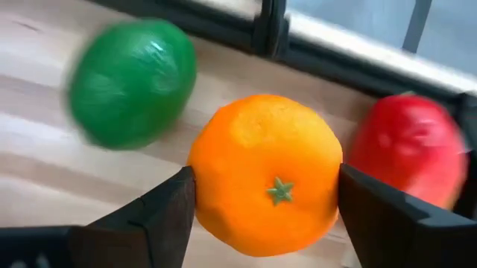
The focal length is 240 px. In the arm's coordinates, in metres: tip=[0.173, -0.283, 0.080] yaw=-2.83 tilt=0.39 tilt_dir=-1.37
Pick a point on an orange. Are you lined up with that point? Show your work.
Orange: at (265, 175)
Where the gripper would land: (267, 174)
Error right in the picture ~ -0.003 m
Error up in the picture ~ 0.002 m
Picture right, in the arm's axes = (cos(yaw), sin(yaw)) = (cos(-2.83), sin(-2.83)) = (-0.952, -0.307)
Picture up, in the arm's axes = (-sin(yaw), cos(yaw)) = (0.307, -0.952)
Move = error right * picture right + error up * picture up = -0.003 * (-0.952, -0.307) + 0.002 * (0.307, -0.952) = (0.003, -0.001) m
New position = tip + move = (0.173, -0.283) + (0.003, -0.001) = (0.176, -0.284) m
Length of the move = sqrt(0.003**2 + (-0.001)**2) = 0.003 m
Lined up (within 0.02 m)? 0.003 < 0.02, so yes
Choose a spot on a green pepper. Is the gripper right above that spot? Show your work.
Green pepper: at (131, 82)
Where the gripper would land: (267, 174)
Error right in the picture ~ -0.071 m
Error up in the picture ~ 0.047 m
Picture right, in the arm's axes = (cos(yaw), sin(yaw)) = (cos(-2.83), sin(-2.83)) = (-0.952, -0.307)
Picture up, in the arm's axes = (-sin(yaw), cos(yaw)) = (0.307, -0.952)
Move = error right * picture right + error up * picture up = -0.071 * (-0.952, -0.307) + 0.047 * (0.307, -0.952) = (0.082, -0.023) m
New position = tip + move = (0.173, -0.283) + (0.082, -0.023) = (0.255, -0.306) m
Length of the move = sqrt(0.082**2 + (-0.023)**2) = 0.085 m
Lined up (within 0.02 m)? 0.085 >= 0.02, so no
